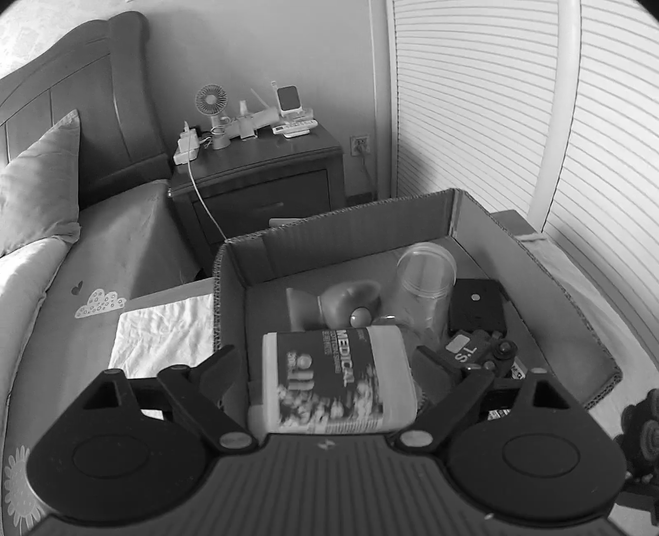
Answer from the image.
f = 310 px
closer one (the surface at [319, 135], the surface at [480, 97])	the surface at [480, 97]
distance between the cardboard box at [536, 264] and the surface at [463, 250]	4.4 in
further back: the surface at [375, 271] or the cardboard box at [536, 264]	the surface at [375, 271]
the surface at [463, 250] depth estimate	12.4 in
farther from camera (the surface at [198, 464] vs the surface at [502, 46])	the surface at [502, 46]
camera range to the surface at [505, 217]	14.8 in
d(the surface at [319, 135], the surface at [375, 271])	26.3 in
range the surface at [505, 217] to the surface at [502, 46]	17.6 in
